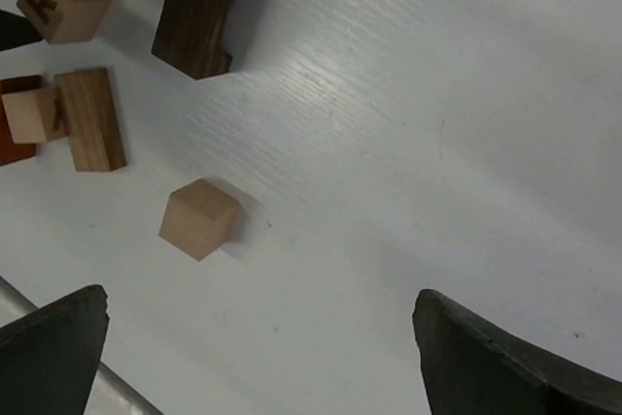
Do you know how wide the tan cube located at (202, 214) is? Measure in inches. Around 1.6 in, I'd say.
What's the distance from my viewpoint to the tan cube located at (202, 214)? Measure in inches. About 11.3 in from the camera.
